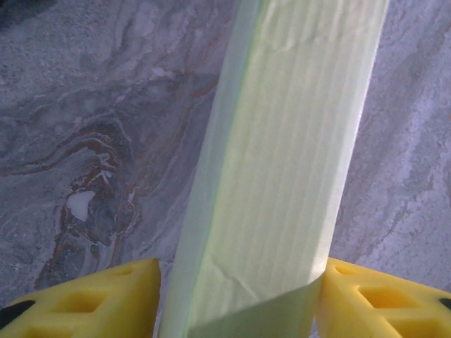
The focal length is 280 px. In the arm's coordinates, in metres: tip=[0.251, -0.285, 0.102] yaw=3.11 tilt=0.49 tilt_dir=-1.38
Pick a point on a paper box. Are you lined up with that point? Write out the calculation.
Paper box: pixel (282, 176)
Spot straight below the gripper: (232, 273)
Gap right in the image ~ 0.015 m
Gap up in the image ~ 0.032 m
Image right, in the arm's axes = (cos(yaw), sin(yaw)) = (cos(3.11), sin(3.11)) = (-1.000, 0.032)
Image up, in the arm's axes = (-sin(yaw), cos(yaw)) = (-0.032, -1.000)
Move = gap right * image right + gap up * image up = 0.015 * (-1.000, 0.032) + 0.032 * (-0.032, -1.000) = (-0.016, -0.032) m
Goal = tip + move = (0.251, -0.285) + (-0.016, -0.032) = (0.235, -0.317) m
Length of the move = sqrt((-0.016)**2 + (-0.032)**2) = 0.036 m
Lined up (within 0.02 m)? 0.036 >= 0.02, so no
